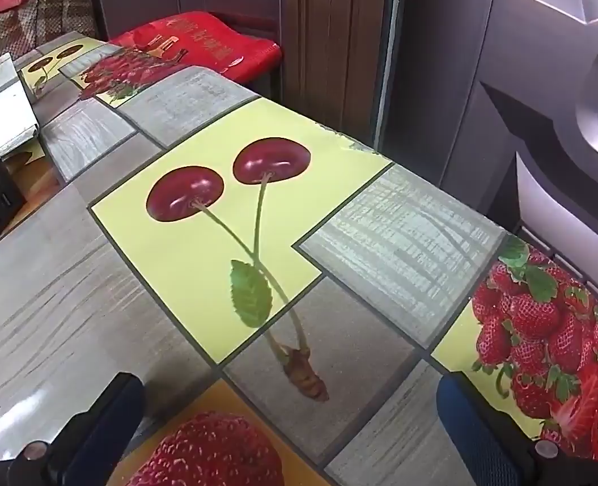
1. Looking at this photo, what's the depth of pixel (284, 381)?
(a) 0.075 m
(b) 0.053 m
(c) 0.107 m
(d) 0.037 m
(c)
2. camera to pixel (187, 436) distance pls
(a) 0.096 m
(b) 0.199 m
(a)
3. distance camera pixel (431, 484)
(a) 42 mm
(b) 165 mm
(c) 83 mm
(c)
